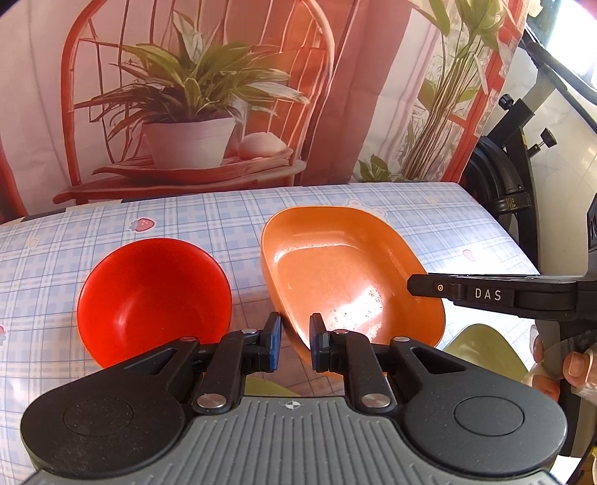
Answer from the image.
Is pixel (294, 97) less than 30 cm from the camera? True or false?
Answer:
false
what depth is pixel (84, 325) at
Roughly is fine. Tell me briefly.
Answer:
From the viewpoint of this photo, pixel (84, 325) is 15 cm away.
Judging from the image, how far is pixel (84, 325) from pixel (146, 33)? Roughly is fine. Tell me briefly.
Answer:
Going straight from pixel (84, 325) to pixel (146, 33) covers 34 cm.
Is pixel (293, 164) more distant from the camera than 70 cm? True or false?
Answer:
false
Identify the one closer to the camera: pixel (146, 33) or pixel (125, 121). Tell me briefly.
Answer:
Between pixel (146, 33) and pixel (125, 121), the one more in the foreground is pixel (146, 33).
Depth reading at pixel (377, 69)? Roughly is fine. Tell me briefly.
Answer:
The range from the camera to pixel (377, 69) is 39 cm.
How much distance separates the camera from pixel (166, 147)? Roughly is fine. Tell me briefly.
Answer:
Pixel (166, 147) has a depth from the camera of 37 cm.
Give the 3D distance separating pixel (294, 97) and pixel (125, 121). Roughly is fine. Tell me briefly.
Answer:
The direct distance between pixel (294, 97) and pixel (125, 121) works out to 26 cm.
